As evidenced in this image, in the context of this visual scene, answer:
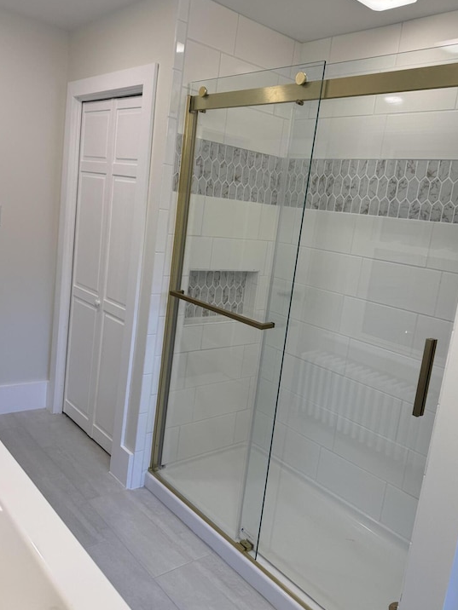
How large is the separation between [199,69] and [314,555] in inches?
87.2

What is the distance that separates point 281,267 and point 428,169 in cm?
72

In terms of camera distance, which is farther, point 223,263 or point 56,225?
point 56,225

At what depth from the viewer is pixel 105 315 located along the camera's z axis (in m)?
2.93

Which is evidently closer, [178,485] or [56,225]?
[178,485]

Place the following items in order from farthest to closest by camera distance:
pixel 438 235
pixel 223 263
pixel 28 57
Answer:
pixel 28 57, pixel 223 263, pixel 438 235

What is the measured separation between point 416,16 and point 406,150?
68 cm

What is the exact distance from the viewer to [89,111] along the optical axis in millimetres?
2995

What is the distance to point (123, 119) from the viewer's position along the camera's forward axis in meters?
2.71

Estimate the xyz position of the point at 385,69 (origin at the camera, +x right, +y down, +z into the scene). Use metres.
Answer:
(0.74, -1.11, 2.37)

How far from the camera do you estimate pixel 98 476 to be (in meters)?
2.75

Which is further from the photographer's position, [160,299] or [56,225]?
[56,225]

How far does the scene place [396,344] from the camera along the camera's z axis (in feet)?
7.13

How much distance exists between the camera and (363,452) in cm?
239

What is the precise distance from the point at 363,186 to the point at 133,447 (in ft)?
5.60

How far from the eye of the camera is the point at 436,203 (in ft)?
6.61

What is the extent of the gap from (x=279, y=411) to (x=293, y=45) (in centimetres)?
199

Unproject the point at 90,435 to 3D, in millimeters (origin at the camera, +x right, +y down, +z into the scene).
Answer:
(-828, 784, 3124)

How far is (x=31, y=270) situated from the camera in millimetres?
3236

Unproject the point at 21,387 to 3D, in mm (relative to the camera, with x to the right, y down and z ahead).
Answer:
(-1329, 527, 3348)

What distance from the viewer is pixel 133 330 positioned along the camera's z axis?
2.60 meters

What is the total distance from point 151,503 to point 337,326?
49.8 inches

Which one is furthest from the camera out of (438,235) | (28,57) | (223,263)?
(28,57)
